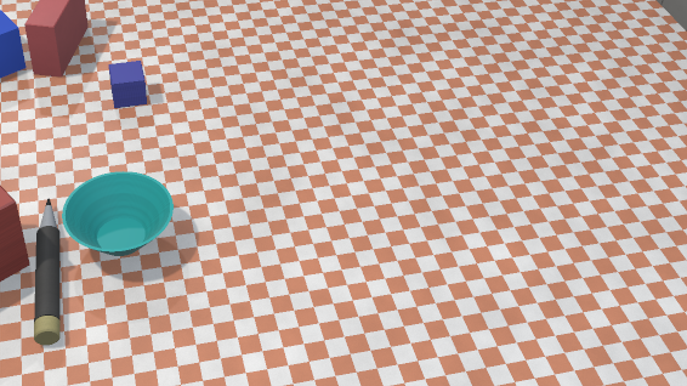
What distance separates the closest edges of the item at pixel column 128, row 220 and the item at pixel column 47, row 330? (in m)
0.016
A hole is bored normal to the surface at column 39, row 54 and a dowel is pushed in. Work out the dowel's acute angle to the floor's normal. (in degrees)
90
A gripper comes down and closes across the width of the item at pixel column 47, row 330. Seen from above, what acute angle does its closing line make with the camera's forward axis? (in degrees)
77
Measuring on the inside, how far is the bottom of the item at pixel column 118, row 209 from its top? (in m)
0.029
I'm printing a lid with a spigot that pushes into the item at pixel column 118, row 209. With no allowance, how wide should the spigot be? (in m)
0.080
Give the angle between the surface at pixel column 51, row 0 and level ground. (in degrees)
0
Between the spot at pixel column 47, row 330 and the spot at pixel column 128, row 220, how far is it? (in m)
0.124
